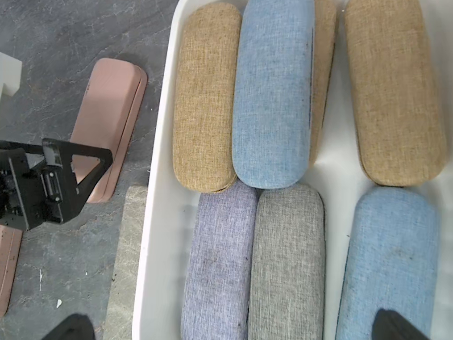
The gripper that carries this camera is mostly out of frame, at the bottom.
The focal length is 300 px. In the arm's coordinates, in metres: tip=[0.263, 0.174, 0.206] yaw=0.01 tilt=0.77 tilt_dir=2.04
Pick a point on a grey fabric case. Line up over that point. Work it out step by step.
Grey fabric case: at (287, 271)
Going straight down, the gripper lands at: (312, 267)
Offset right in the image ≈ -0.020 m
Offset up in the image ≈ -0.004 m
Image right, in the arm's axes = (cos(yaw), sin(yaw)) = (cos(0.01), sin(0.01)) = (1.000, 0.010)
Image up, in the arm's axes = (-sin(yaw), cos(yaw)) = (-0.010, 1.000)
Move = offset right × image right + offset up × image up = -0.020 × (1.000, 0.010) + (-0.004) × (-0.010, 1.000) = (-0.020, -0.004) m
Goal = tip + move = (0.263, 0.174) + (-0.020, -0.004) = (0.243, 0.170) m
Distance to move = √((-0.020)² + (-0.004)²) = 0.02040 m
Lined up before the move (within 0.02 m)? 0.02040 ≥ 0.02, so no
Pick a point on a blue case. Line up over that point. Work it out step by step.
Blue case: at (275, 40)
Going straight down, the gripper lands at: (312, 267)
Offset right in the image ≈ -0.013 m
Offset up in the image ≈ 0.158 m
Image right, in the arm's axes = (cos(yaw), sin(yaw)) = (cos(0.01), sin(0.01)) = (1.000, 0.010)
Image up, in the arm's axes = (-sin(yaw), cos(yaw)) = (-0.010, 1.000)
Move = offset right × image right + offset up × image up = -0.013 × (1.000, 0.010) + 0.158 × (-0.010, 1.000) = (-0.015, 0.158) m
Goal = tip + move = (0.263, 0.174) + (-0.015, 0.158) = (0.248, 0.332) m
Distance to move = √((-0.015)² + 0.158²) = 0.159 m
Lined up before the move (within 0.02 m)? 0.159 ≥ 0.02, so no
